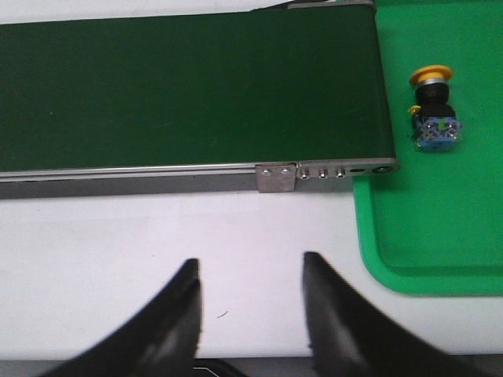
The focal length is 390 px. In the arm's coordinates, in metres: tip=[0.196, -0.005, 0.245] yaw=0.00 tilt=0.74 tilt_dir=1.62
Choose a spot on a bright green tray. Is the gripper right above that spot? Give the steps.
Bright green tray: at (430, 216)
Spot straight below the gripper: (271, 317)
Error right in the image ≈ 0.144 m
Error up in the image ≈ 0.083 m
Image right, in the arm's axes = (cos(yaw), sin(yaw)) = (cos(0.00), sin(0.00)) = (1.000, 0.000)
Image up, in the arm's axes = (-sin(yaw), cos(yaw)) = (0.000, 1.000)
Move = error right × image right + error up × image up = 0.144 × (1.000, 0.000) + 0.083 × (0.000, 1.000) = (0.144, 0.083) m
New position = tip + move = (0.196, -0.005) + (0.144, 0.083) = (0.340, 0.078) m
Length of the move = √(0.144² + 0.083²) = 0.166 m
Lined up (within 0.02 m)? 0.166 ≥ 0.02, so no
